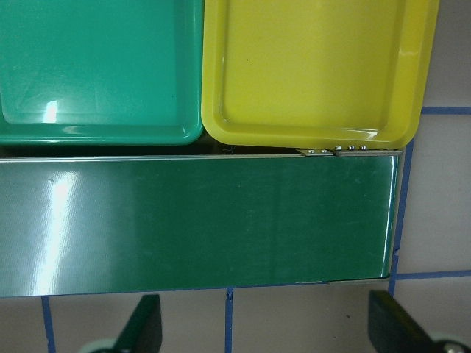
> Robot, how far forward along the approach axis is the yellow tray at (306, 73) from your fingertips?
0.275 metres more.
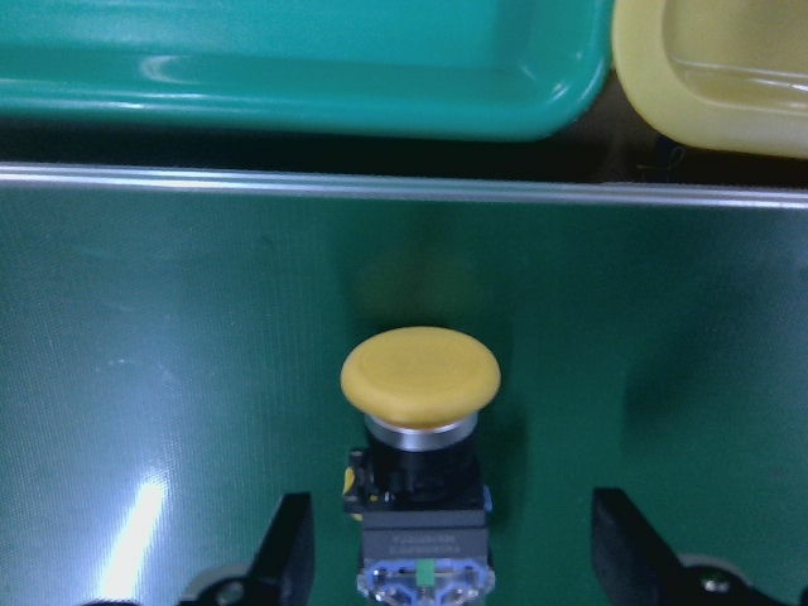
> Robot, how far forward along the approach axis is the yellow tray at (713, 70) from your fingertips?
0.051 metres more.
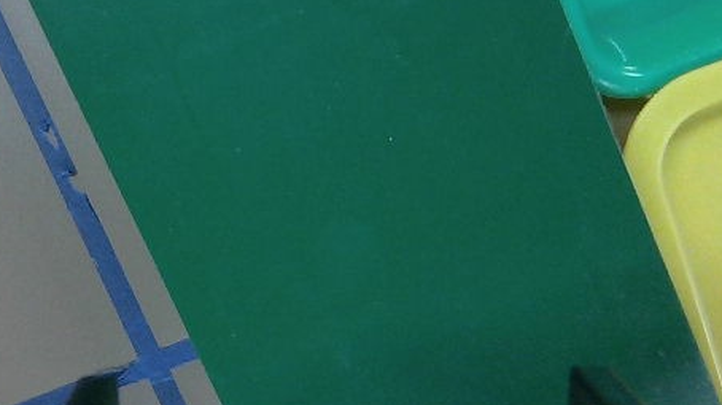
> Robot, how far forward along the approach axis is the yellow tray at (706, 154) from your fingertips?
0.139 metres more.
